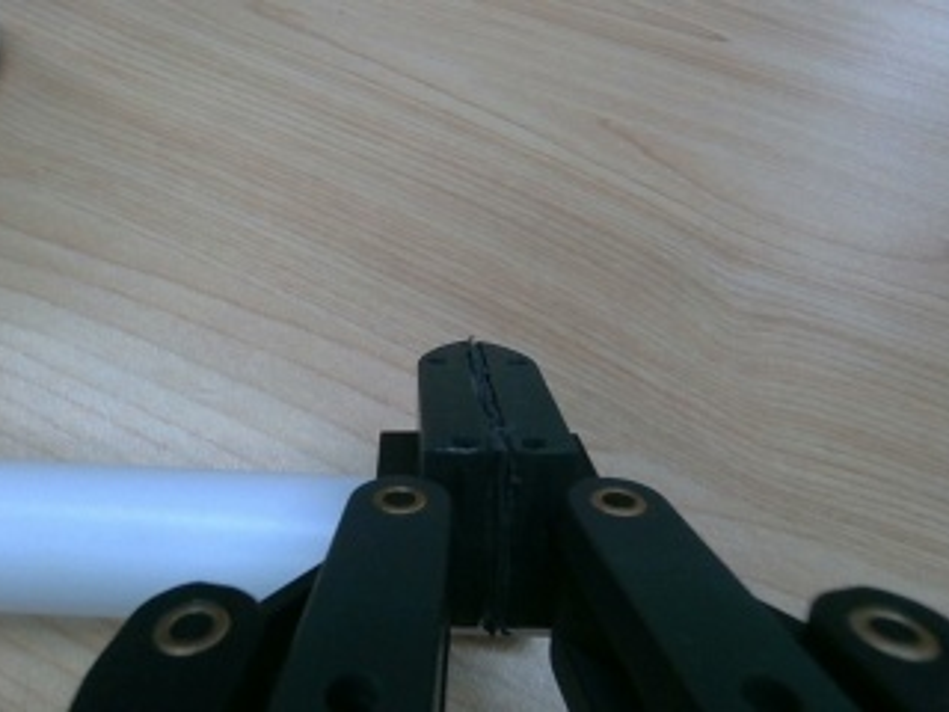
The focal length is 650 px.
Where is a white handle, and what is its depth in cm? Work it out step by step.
Pixel: (57, 541)
Edge pixels: (70, 611), (75, 466)
Size in pixels = √((75 - 70)² + (611 - 466)²) = 145 px
Actual size ≈ 2.4 cm
Distance from the camera = focal length · actual size / size in pixels = 650 · 2.4 / 145 = 10.8 cm
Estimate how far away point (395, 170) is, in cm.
17.0
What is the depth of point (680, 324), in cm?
15.0
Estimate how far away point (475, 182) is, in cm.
17.0
